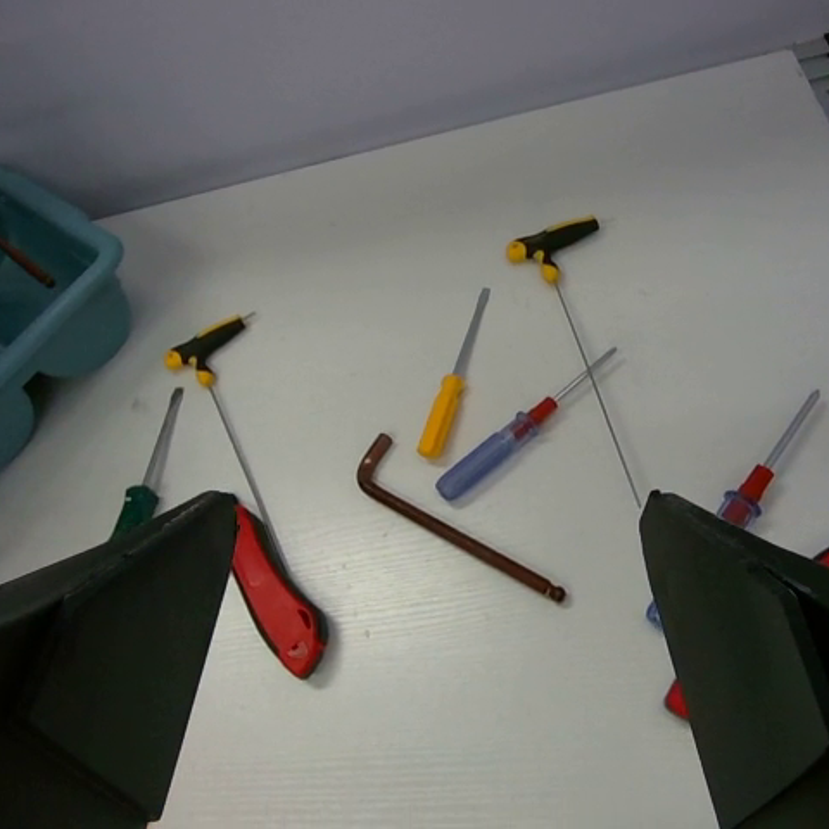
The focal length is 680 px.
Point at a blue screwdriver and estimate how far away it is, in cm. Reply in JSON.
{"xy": [487, 456], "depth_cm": 46.7}
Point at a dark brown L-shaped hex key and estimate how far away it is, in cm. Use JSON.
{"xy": [365, 474], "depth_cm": 49.3}
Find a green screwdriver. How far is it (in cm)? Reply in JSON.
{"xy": [142, 499], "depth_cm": 52.1}
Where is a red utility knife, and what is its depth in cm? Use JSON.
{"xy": [292, 626], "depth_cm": 43.7}
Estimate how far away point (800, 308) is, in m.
0.475
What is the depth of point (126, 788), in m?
0.099
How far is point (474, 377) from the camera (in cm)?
51.6
